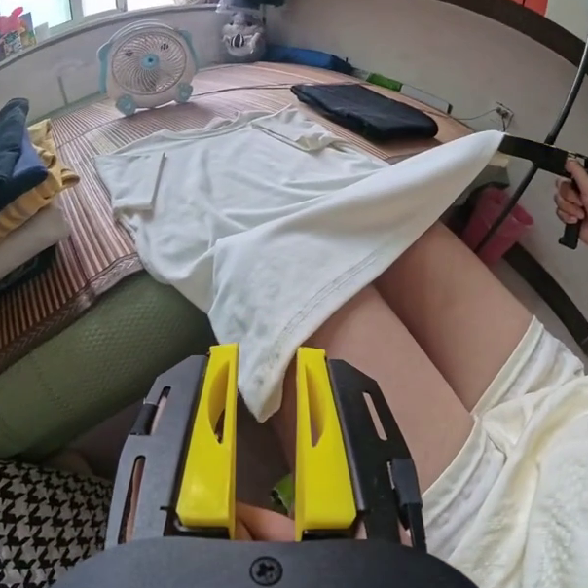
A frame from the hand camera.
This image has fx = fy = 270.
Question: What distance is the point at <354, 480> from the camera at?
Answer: 6.2 centimeters from the camera.

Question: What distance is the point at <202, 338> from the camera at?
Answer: 34.2 centimeters from the camera.

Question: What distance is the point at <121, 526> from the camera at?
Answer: 4.2 centimeters from the camera.

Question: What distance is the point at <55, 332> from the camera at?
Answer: 24.7 centimeters from the camera.

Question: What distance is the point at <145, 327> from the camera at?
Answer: 29.4 centimeters from the camera.

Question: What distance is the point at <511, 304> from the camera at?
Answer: 26.9 centimeters from the camera.

